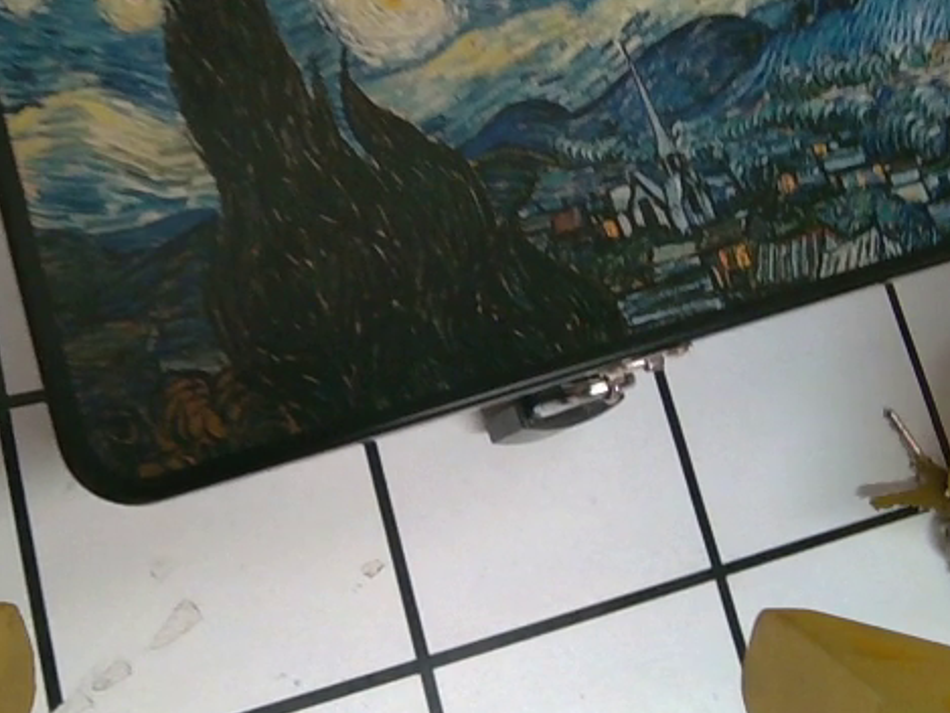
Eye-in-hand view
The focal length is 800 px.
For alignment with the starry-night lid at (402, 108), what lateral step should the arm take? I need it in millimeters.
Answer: 3 millimeters right
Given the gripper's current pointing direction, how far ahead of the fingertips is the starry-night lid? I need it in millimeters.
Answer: approx. 106 millimeters
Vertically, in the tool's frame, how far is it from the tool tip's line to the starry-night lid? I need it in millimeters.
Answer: 44 millimeters up
